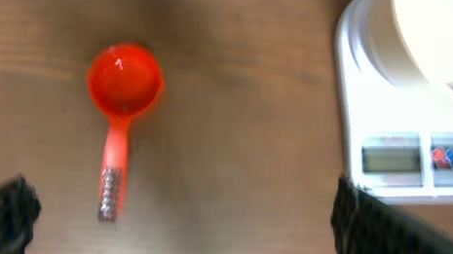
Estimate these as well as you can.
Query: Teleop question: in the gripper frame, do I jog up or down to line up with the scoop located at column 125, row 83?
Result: down
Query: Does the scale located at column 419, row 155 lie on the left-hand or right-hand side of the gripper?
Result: right
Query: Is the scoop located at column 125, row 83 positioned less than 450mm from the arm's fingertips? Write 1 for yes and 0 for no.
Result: 1
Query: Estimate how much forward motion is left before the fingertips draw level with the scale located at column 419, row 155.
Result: around 179mm
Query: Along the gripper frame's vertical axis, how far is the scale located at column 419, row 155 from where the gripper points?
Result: down: 124mm
